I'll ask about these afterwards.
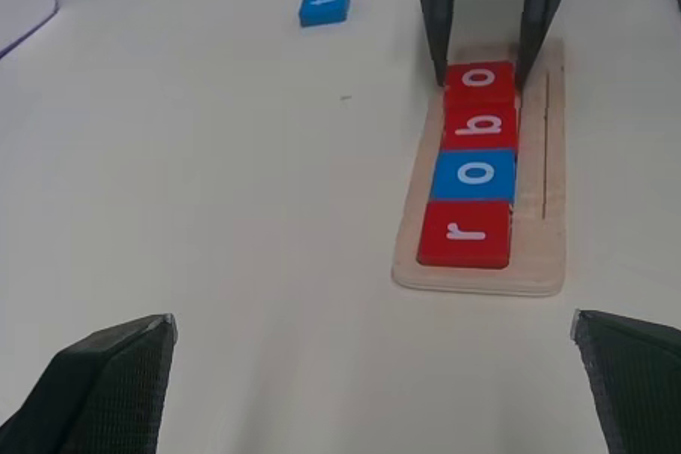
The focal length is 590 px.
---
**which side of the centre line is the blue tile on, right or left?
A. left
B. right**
B. right

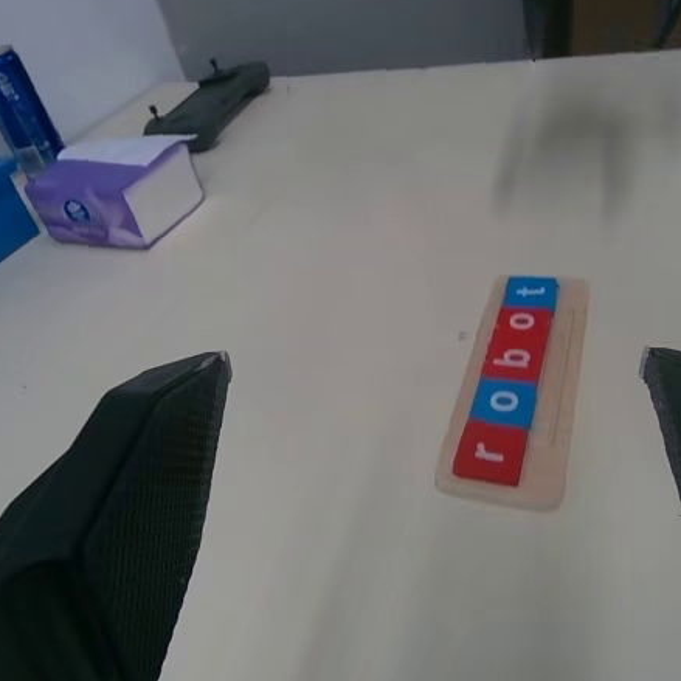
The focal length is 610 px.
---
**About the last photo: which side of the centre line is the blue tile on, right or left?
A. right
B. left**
A. right

